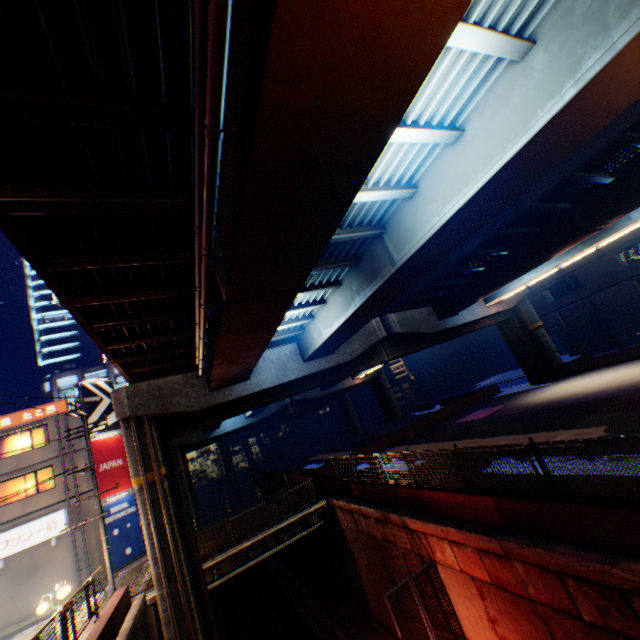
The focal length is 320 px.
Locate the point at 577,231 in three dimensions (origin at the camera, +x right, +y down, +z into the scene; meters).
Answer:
(12.11, -4.16, 15.05)

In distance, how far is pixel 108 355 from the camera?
11688 mm

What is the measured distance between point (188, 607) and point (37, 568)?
15003 mm

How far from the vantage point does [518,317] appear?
28.8 m

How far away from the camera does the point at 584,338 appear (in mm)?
38125

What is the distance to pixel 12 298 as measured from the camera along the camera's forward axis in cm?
5016

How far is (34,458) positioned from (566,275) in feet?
165

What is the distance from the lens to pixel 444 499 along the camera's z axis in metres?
10.0

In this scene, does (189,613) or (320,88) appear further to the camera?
(189,613)

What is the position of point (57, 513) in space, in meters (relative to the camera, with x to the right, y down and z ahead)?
(-17.70, 13.05, 21.58)

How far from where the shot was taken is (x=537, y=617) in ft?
25.4

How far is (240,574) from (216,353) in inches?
1350

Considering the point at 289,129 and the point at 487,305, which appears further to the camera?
the point at 487,305

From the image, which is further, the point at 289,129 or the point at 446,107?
the point at 446,107

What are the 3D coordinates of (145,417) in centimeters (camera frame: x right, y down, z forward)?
(-841, 470, 1543)

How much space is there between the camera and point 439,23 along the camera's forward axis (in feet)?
11.1

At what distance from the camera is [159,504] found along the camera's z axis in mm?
14594

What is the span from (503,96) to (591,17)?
149cm

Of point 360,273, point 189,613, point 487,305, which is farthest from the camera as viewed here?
point 487,305

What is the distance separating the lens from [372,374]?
5009 cm

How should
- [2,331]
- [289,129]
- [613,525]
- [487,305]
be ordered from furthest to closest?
[2,331] > [487,305] > [613,525] > [289,129]

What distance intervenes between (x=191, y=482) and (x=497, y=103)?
4360 centimetres

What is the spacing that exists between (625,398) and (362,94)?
61.7 ft
